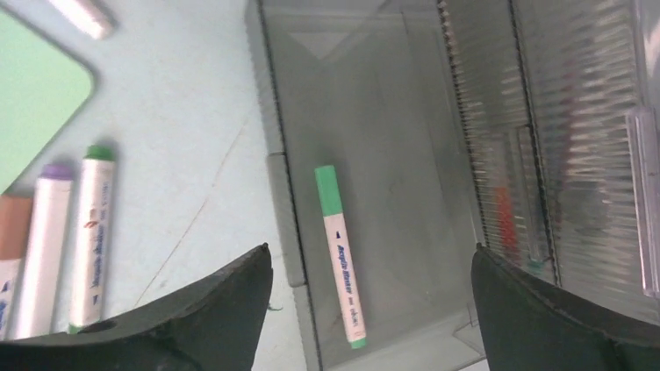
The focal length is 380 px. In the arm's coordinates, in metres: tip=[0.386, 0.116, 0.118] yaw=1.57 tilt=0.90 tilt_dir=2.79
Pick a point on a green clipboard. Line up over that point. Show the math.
Green clipboard: pixel (45, 79)
Spot straight below the gripper: (306, 226)
Gap right in the image ≈ -0.130 m
Gap up in the image ≈ 0.078 m
Image right, in the arm's axes = (cos(yaw), sin(yaw)) = (cos(1.57), sin(1.57)) = (0.001, 1.000)
Image up, in the arm's axes = (-sin(yaw), cos(yaw)) = (-1.000, 0.001)
Move = gap right × image right + gap up × image up = -0.130 × (0.001, 1.000) + 0.078 × (-1.000, 0.001) = (-0.078, -0.130) m
New position = tip + move = (0.386, 0.116) + (-0.078, -0.130) = (0.308, -0.014) m
Distance to move = √((-0.078)² + (-0.130)²) = 0.152 m
Lined up already (within 0.02 m)? 0.152 ≥ 0.02, so no
